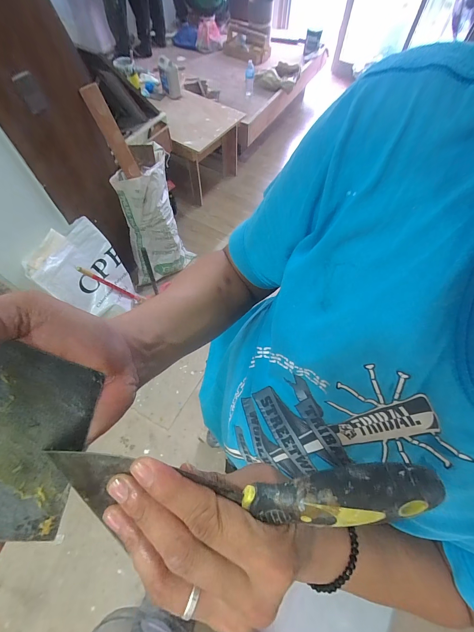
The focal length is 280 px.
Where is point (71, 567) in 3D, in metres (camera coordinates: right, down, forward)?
(-0.791, 1.203, 1.331)

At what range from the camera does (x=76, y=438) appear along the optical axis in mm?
175

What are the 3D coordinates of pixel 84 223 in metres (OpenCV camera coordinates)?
(-0.798, -0.486, 1.455)

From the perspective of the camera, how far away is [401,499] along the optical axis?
0.145 meters

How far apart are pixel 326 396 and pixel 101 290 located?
63.67 inches

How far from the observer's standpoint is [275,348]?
294 mm

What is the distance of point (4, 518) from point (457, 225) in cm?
30.7

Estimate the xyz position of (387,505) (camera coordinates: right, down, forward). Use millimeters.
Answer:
(78, 99, 145)

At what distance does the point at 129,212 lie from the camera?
1.684 meters

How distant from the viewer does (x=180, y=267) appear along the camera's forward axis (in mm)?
2105

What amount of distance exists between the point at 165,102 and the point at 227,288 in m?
2.419

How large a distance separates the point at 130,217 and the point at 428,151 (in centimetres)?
180.3

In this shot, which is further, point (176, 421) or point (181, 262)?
point (181, 262)

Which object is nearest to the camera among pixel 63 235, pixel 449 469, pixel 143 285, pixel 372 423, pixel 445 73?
pixel 445 73

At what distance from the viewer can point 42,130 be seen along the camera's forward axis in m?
1.139

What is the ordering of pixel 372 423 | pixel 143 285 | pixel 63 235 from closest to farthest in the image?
pixel 372 423
pixel 63 235
pixel 143 285

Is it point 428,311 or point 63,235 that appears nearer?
point 428,311

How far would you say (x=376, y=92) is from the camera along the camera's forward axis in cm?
17.8

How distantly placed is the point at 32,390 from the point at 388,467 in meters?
0.204

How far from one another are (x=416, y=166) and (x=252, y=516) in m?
0.235

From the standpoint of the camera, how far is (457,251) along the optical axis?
16.9 centimetres

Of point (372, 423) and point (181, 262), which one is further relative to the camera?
point (181, 262)

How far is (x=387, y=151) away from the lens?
7.12 inches
